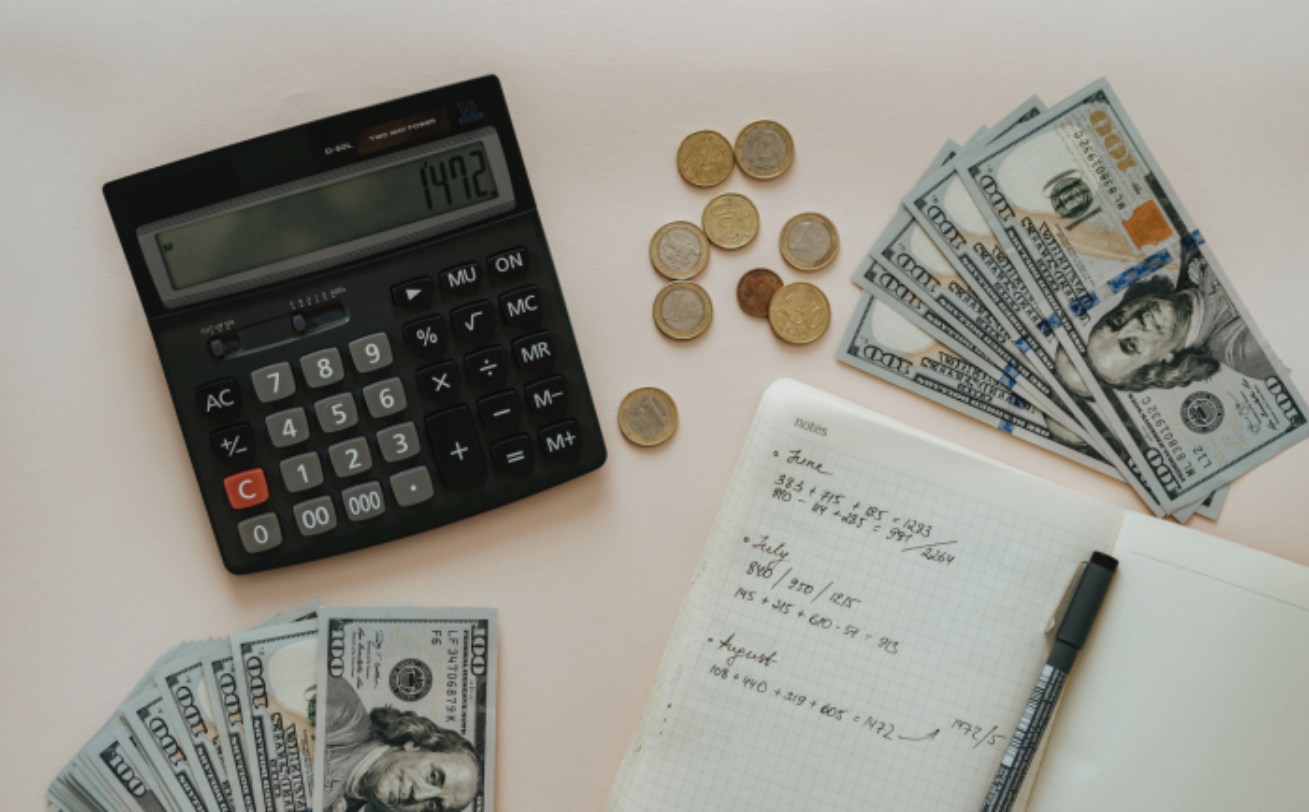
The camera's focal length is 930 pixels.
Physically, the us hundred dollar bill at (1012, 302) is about 16.0 cm in length.
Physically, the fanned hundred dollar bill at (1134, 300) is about 15.9 cm in length.
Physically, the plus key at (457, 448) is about 3.0 cm in length.
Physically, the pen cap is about 3.5 cm in length.
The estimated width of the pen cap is 1.0 cm.
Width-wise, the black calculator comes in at 15.8 cm.
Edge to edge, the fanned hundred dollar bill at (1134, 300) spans 7.3 cm.
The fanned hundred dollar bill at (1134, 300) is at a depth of 36.3 cm.
